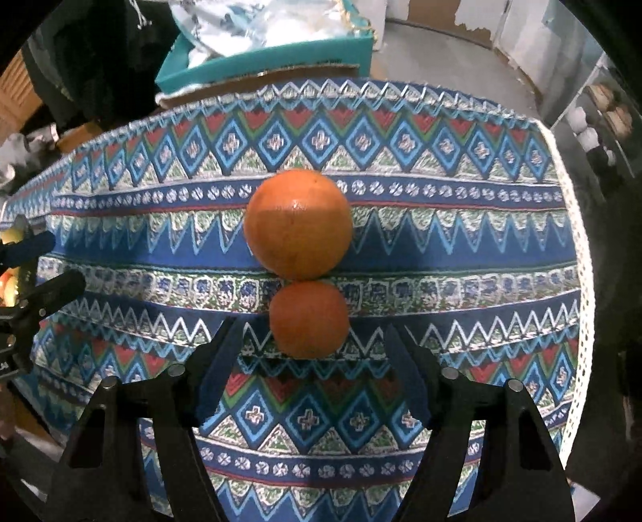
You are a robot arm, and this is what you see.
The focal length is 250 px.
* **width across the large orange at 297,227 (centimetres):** 5.8
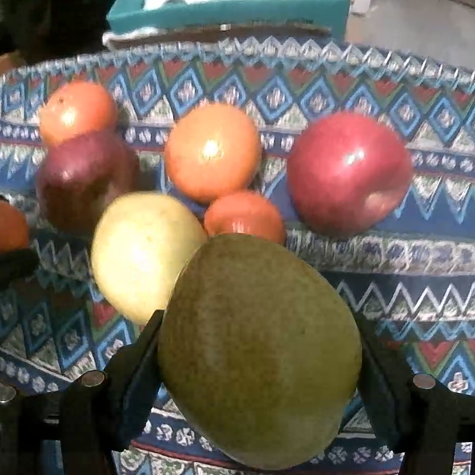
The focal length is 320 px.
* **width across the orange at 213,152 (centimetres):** 5.9
